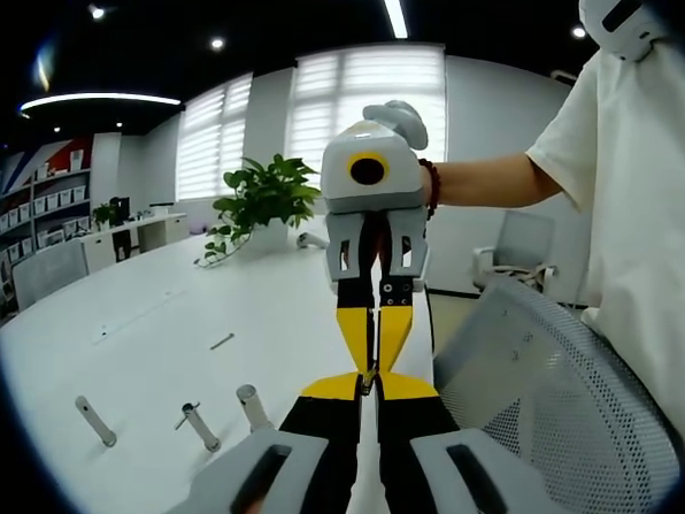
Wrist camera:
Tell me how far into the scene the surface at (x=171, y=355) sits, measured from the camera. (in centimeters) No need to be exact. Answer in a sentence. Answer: Seen from the camera, the surface at (x=171, y=355) lies at a depth of 29 centimeters.
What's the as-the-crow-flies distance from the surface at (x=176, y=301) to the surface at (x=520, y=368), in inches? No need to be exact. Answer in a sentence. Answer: In the real scene, the surface at (x=176, y=301) and the surface at (x=520, y=368) are separated by 25 inches, point to point.
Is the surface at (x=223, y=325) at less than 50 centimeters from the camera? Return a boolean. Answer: True
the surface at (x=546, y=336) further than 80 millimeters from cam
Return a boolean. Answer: True
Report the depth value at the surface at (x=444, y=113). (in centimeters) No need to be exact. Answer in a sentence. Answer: Along the camera's viewing axis, the surface at (x=444, y=113) is 199 centimeters out.
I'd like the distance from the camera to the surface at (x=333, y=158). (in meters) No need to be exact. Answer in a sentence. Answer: Looking through the camera, the surface at (x=333, y=158) is about 0.15 meters away.
